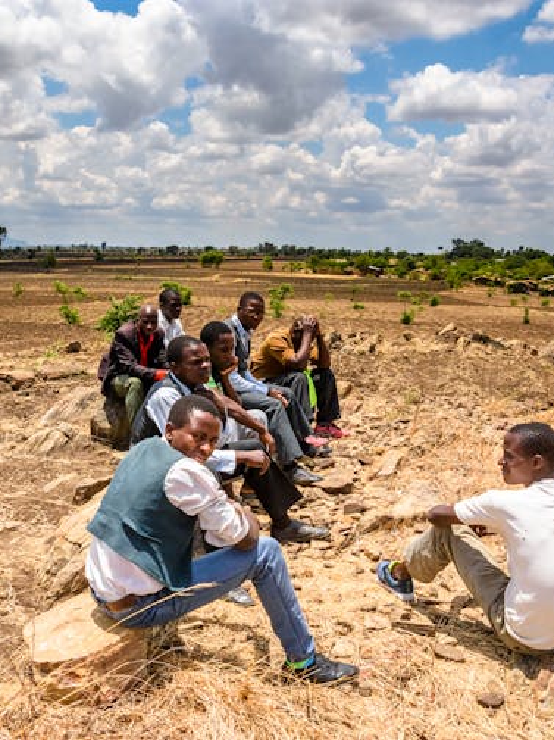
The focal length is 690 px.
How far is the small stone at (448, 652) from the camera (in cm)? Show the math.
Opposite edges: (432, 650), (465, 655)
True span ≈ 17.1 cm
Span in the image = sqrt((465 - 432)^2 + (655 - 650)^2) = 33 px
Distance = focal length * true span / span in the image = 690 * 17.1 / 33 = 357.5 cm
